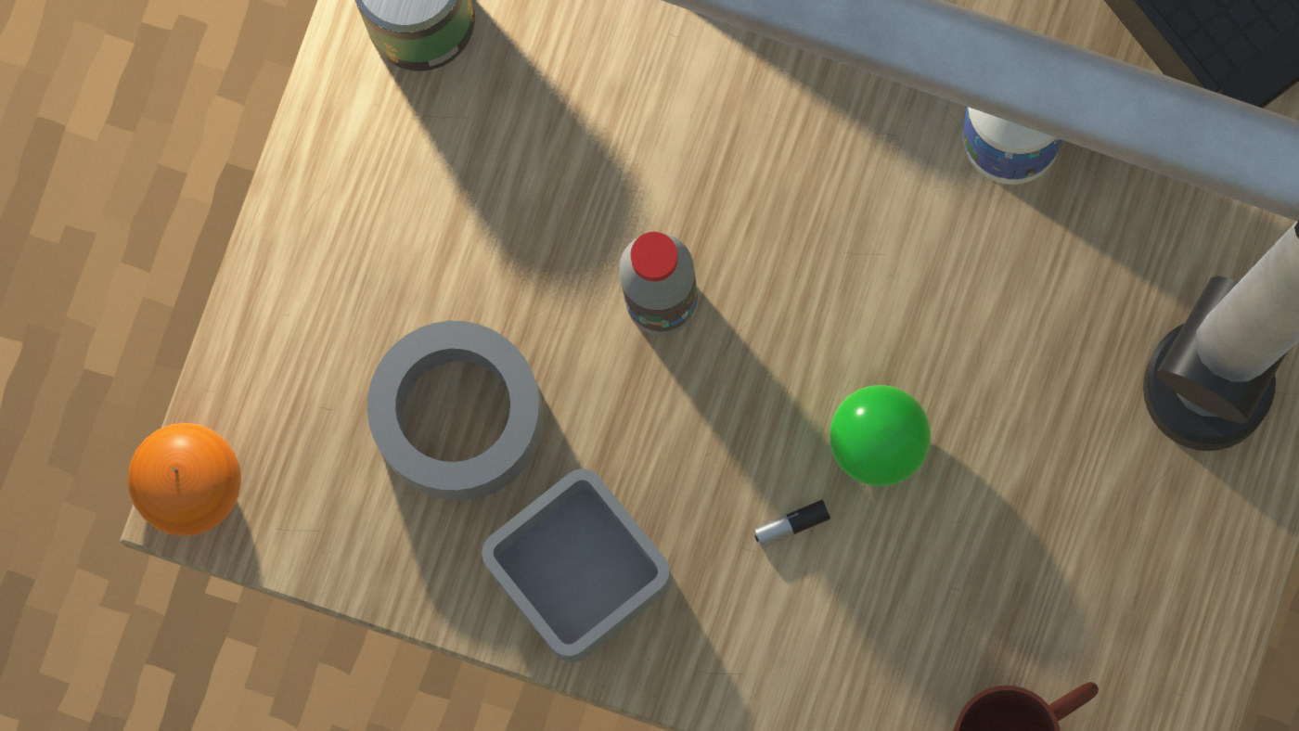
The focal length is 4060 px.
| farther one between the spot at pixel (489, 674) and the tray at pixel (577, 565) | the spot at pixel (489, 674) |
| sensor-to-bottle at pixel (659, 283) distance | 2.60 meters |
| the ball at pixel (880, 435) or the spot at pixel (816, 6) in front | the spot at pixel (816, 6) |
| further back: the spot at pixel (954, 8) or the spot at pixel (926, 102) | the spot at pixel (926, 102) |
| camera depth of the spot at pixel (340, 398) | 2.73 meters |
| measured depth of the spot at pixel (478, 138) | 2.75 meters |
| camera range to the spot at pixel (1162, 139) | 2.08 meters |
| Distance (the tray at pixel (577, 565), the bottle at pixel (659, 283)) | 0.22 meters |
